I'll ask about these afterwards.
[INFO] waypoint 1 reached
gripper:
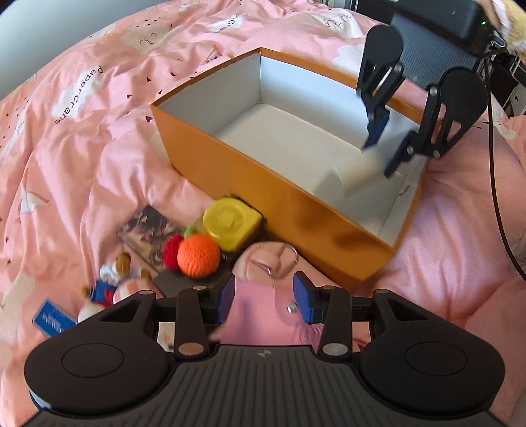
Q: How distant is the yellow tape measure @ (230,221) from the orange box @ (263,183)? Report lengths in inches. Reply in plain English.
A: The actual distance between the orange box @ (263,183) and the yellow tape measure @ (230,221) is close to 2.4 inches.
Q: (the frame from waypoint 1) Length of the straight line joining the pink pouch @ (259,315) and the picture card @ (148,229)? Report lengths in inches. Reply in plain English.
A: The direct distance between the pink pouch @ (259,315) and the picture card @ (148,229) works out to 6.7 inches.
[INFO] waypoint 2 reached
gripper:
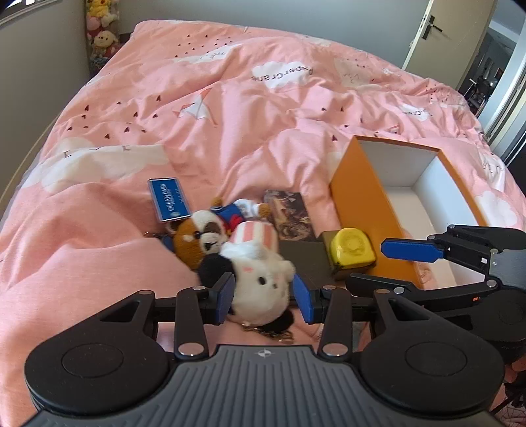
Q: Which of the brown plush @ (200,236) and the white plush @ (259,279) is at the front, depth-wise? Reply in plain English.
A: Of the white plush @ (259,279) and the brown plush @ (200,236), the one nearer the lens is the white plush.
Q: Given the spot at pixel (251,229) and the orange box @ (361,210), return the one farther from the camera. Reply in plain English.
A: In this photo, of the spot at pixel (251,229) and the orange box @ (361,210), the more distant one is the orange box @ (361,210).
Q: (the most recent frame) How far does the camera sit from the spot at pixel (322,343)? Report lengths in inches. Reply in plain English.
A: From the lens, the spot at pixel (322,343) is about 2.5 inches away.
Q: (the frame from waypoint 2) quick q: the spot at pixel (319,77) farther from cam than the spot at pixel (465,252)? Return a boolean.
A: True
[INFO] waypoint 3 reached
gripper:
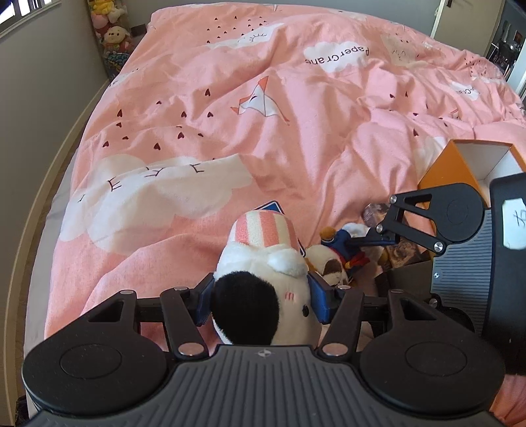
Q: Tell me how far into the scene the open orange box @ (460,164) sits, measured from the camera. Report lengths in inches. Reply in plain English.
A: The open orange box @ (460,164) sits 9.2 inches from the camera.
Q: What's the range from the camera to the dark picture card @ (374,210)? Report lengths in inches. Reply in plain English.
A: From where the picture was taken, the dark picture card @ (374,210) is about 11.2 inches away.
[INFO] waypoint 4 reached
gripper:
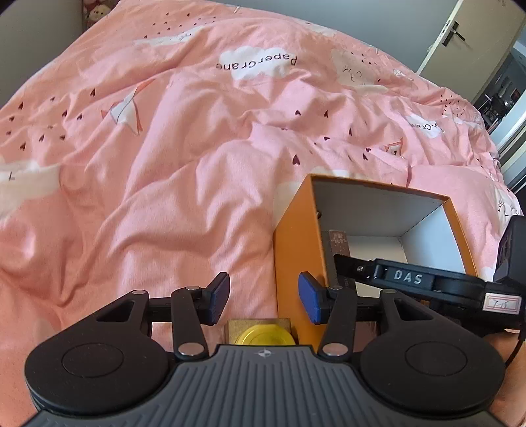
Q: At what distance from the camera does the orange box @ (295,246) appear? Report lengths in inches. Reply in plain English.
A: In camera coordinates, the orange box @ (295,246) has a depth of 8.7 inches.
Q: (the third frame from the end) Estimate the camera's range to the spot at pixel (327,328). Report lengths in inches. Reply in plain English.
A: The spot at pixel (327,328) sits 2.8 inches from the camera.
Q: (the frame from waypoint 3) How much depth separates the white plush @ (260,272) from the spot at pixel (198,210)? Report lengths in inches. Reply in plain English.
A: The extra depth of the spot at pixel (198,210) over the white plush @ (260,272) is 3.6 inches.
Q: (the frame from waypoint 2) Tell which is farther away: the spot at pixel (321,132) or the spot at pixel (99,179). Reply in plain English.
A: Between the spot at pixel (321,132) and the spot at pixel (99,179), the object deeper in the scene is the spot at pixel (321,132).
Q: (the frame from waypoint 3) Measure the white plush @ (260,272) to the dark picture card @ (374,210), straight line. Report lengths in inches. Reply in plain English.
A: In the real scene, the white plush @ (260,272) and the dark picture card @ (374,210) are separated by 8.4 inches, point to point.
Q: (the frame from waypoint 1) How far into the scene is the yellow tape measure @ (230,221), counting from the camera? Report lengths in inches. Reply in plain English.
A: Seen from the camera, the yellow tape measure @ (230,221) lies at a depth of 9.8 inches.
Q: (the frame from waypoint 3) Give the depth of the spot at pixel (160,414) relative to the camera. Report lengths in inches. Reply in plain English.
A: The spot at pixel (160,414) appears at a camera distance of 1.4 inches.
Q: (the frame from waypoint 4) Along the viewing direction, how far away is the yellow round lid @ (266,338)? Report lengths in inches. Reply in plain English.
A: Relative to the camera, the yellow round lid @ (266,338) sits at a depth of 7.3 inches.
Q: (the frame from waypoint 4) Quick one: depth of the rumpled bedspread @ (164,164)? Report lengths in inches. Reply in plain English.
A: From the lens, the rumpled bedspread @ (164,164) is about 10.9 inches away.
